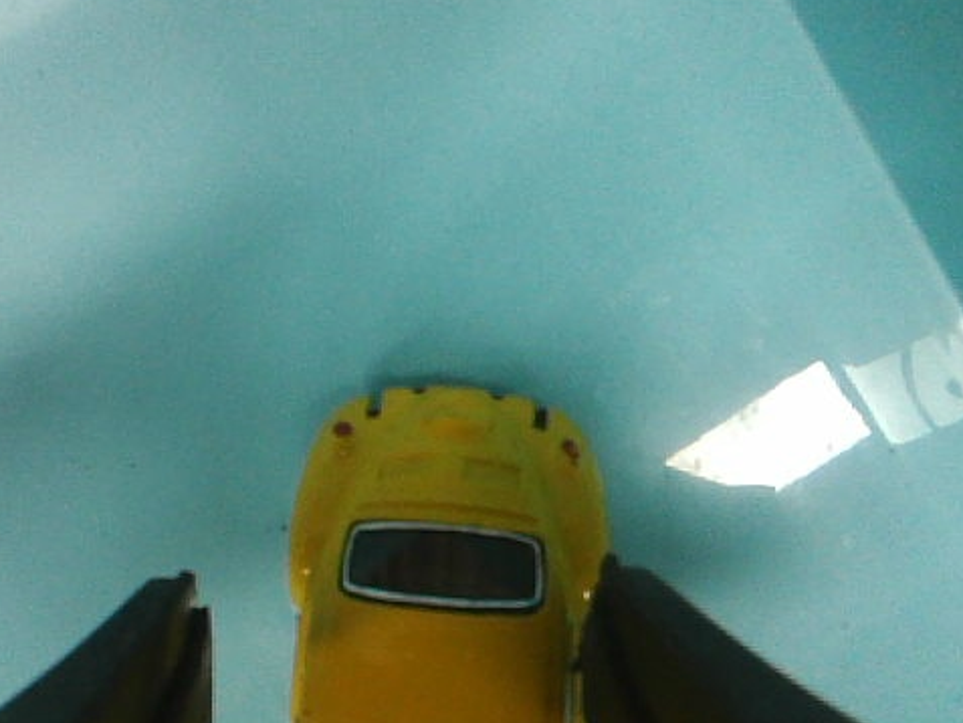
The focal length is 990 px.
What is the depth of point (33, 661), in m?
0.172
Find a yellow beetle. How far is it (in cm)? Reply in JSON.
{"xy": [449, 548], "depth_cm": 12.2}
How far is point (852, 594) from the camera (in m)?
0.157
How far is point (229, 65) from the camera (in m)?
0.157
